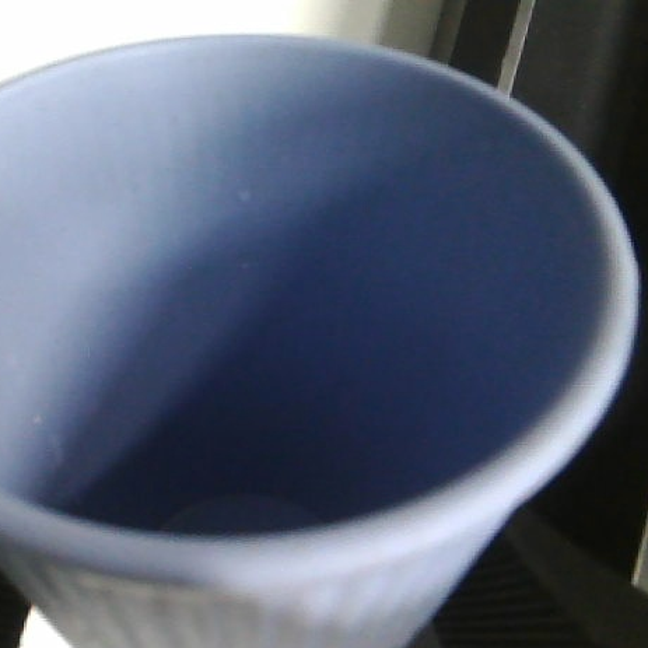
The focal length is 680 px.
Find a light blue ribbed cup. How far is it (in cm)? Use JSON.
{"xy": [210, 280], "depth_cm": 12.3}
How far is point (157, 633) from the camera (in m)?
0.060
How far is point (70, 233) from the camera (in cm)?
10.3
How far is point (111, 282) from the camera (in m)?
0.113
